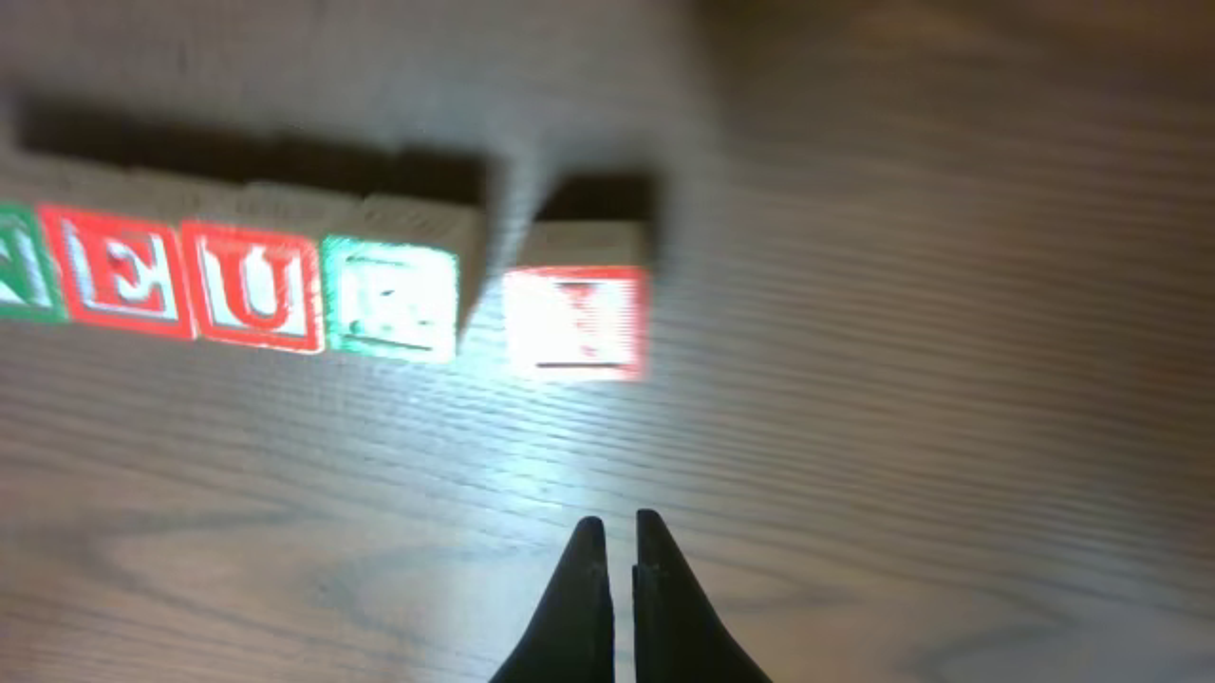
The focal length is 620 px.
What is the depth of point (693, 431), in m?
0.193
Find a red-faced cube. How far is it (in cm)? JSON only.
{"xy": [251, 266], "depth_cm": 13.7}
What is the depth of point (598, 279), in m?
0.136
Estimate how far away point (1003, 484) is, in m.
0.200
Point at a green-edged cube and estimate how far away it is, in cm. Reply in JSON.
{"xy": [390, 281], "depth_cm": 13.8}
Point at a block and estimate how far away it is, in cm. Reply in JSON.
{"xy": [116, 249], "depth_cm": 13.5}
